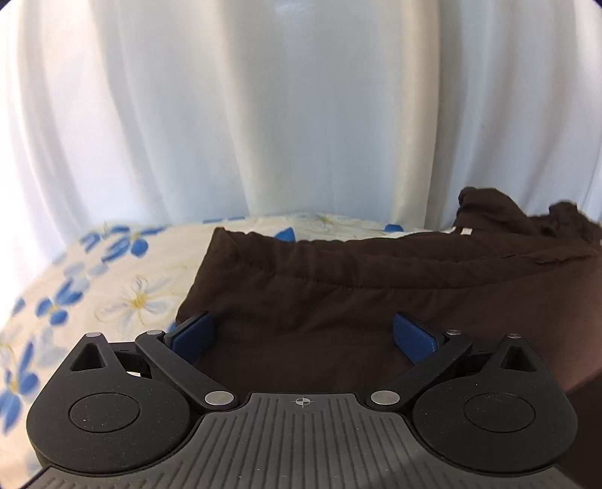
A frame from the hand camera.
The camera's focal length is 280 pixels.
Camera distance of the surface at (336, 104)? Tell me briefly. Relative to the camera, the surface at (336, 104) sits at a depth of 30.2 centimetres.
Camera distance of the surface at (160, 210)? Tell me briefly. Relative to the camera, the surface at (160, 210) sits at a depth of 41.6 centimetres.
Camera distance of the surface at (209, 236)? Tell me briefly. Relative to the camera, the surface at (209, 236) sits at a depth of 32.7 centimetres.
Camera distance of the surface at (137, 242)? Tell me briefly. Relative to the camera, the surface at (137, 242) sits at a depth of 34.8 centimetres.
Camera distance of the surface at (455, 91)? Tell me briefly. Relative to the camera, the surface at (455, 91) sits at a depth of 28.5 centimetres.
Camera distance of the surface at (233, 400)? Tell me briefly. Relative to the camera, the surface at (233, 400) sits at a depth of 6.0 centimetres.
